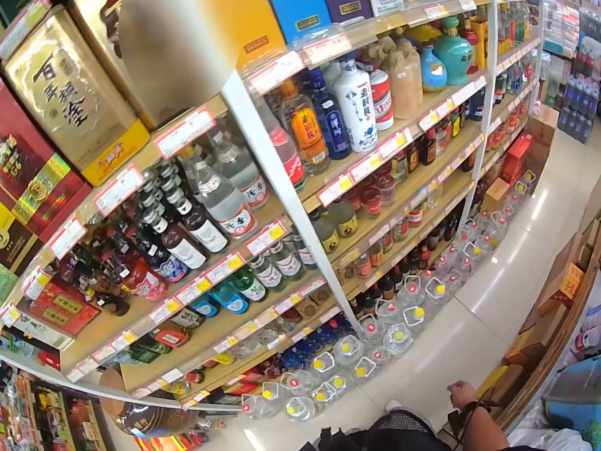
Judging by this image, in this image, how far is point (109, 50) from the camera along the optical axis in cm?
24.6

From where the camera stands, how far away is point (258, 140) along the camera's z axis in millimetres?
419

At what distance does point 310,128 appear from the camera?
526 millimetres

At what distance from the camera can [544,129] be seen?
1152 millimetres

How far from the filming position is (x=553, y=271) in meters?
1.135

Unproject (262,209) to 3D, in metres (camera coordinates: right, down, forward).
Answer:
(-0.083, -0.036, 0.601)

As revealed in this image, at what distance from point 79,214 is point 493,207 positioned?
1.875 metres

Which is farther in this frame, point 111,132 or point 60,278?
point 60,278

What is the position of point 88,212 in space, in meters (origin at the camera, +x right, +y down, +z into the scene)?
(-0.329, -0.018, 0.328)

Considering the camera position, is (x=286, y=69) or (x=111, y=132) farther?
(x=286, y=69)

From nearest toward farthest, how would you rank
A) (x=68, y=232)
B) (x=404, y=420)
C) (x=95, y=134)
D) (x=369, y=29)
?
(x=95, y=134) → (x=68, y=232) → (x=369, y=29) → (x=404, y=420)

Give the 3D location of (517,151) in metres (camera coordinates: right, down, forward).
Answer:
(1.347, -0.447, 1.238)

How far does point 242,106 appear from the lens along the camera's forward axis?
1.206 ft

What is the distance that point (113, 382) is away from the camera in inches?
33.49

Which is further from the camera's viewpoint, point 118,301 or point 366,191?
point 366,191

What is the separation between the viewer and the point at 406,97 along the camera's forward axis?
597mm

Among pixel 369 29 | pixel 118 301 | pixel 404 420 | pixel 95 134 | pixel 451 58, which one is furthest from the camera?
pixel 451 58

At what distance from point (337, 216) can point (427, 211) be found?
1.868ft

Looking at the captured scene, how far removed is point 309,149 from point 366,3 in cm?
33.5

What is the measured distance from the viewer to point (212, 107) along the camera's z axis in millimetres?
354

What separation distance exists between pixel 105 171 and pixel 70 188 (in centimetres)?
7.4

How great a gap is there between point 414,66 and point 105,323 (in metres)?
1.053

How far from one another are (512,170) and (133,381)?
2198 millimetres
